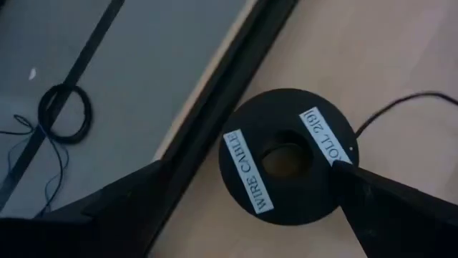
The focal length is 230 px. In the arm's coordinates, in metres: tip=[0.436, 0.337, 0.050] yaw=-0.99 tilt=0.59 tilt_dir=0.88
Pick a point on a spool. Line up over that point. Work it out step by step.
Spool: at (287, 158)
Going straight down, the gripper lands at: (252, 172)
Error right in the image ≈ 0.018 m
Error up in the image ≈ 0.007 m
Image right, in the arm's axes = (cos(yaw), sin(yaw)) = (cos(-0.99), sin(-0.99)) = (0.549, -0.836)
Image up, in the arm's axes = (-sin(yaw), cos(yaw)) = (0.836, 0.549)
Move = error right × image right + error up × image up = 0.018 × (0.549, -0.836) + 0.007 × (0.836, 0.549) = (0.016, -0.011) m
New position = tip + move = (0.436, 0.337) + (0.016, -0.011) = (0.452, 0.326) m
Length of the move = √(0.016² + (-0.011)²) = 0.019 m
Lined up before the move (within 0.02 m)? 0.019 < 0.02, so yes
